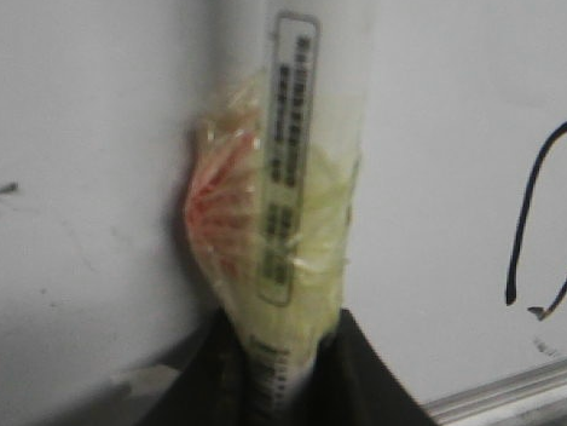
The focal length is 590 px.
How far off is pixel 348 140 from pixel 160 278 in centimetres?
4.9

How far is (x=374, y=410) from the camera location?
81 millimetres

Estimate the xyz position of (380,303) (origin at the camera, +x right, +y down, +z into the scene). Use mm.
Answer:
(22, 21, 140)

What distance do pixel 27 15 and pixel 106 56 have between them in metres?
0.012

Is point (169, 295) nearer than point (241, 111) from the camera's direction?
No

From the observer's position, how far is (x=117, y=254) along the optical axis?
0.108m

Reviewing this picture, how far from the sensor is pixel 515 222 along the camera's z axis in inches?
5.74

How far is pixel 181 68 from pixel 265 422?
0.202ft

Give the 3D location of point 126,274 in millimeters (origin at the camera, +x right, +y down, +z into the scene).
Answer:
(-29, 11, 110)

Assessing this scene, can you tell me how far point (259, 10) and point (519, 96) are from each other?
0.211 feet

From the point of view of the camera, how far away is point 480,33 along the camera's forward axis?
119 mm

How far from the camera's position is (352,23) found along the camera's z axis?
77mm

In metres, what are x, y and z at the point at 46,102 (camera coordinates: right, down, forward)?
(-0.037, -0.017, 0.093)

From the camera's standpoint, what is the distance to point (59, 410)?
0.118m

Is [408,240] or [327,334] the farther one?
[408,240]

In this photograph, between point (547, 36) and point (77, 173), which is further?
point (547, 36)

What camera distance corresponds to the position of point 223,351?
0.095 m

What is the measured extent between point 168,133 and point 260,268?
0.029 metres

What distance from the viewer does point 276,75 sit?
0.262 feet

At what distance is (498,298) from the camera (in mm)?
155
